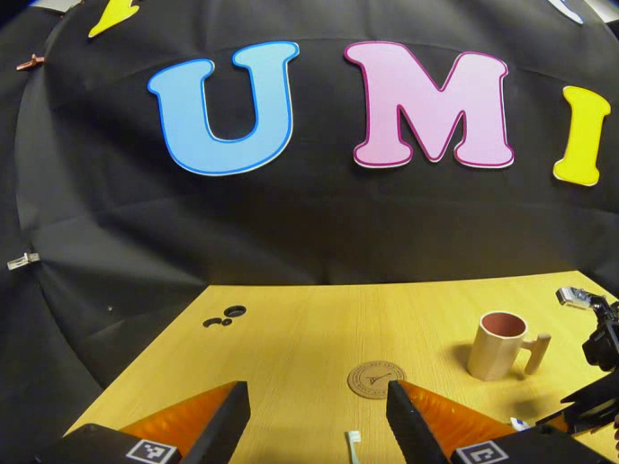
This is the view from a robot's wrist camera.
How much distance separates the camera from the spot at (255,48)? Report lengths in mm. 469 mm.
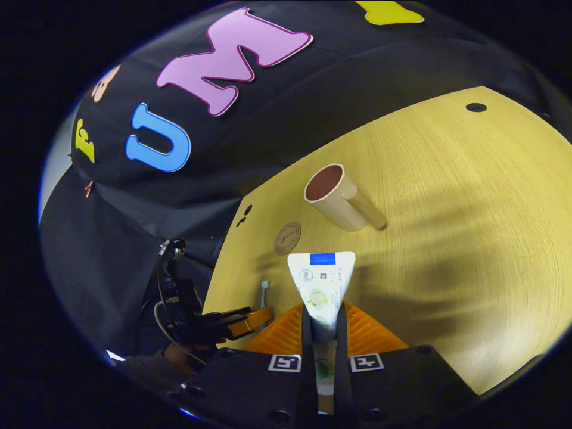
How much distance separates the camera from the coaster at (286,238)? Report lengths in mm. 461 mm.
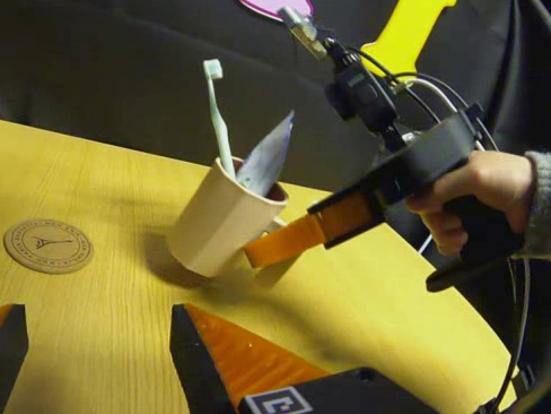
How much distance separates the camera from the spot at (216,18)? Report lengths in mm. 511 mm.
